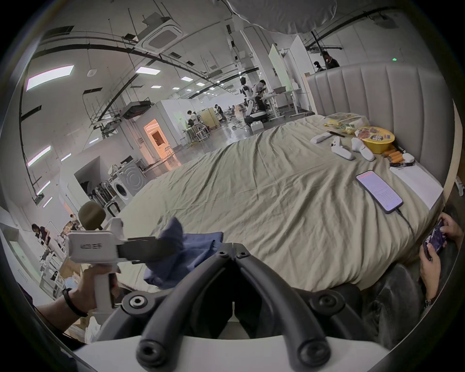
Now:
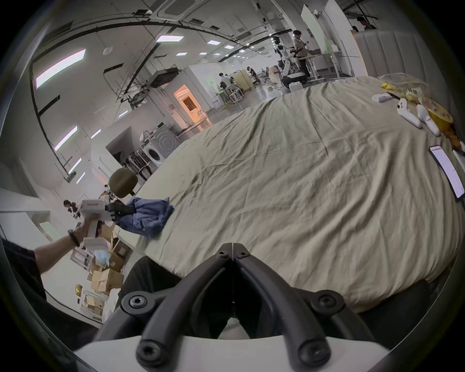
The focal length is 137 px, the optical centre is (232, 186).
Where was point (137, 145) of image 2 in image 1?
[105, 177]
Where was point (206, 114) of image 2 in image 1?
[173, 151]
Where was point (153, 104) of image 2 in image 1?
[123, 136]
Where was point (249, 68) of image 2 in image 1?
[217, 106]
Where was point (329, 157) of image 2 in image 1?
[258, 202]
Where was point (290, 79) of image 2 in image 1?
[252, 118]
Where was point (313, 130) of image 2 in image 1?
[252, 179]
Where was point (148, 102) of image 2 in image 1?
[119, 133]
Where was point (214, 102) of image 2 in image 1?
[181, 139]
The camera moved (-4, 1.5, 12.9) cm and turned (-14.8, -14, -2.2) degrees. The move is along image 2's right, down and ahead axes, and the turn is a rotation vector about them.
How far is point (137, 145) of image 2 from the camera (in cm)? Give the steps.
In image 1: (105, 177)
Lens distortion: too large to triangulate
Depth by eye ≈ 568.9 cm
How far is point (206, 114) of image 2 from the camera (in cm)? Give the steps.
In image 1: (173, 151)
Lens distortion: too large to triangulate
Depth by eye ≈ 638.5 cm
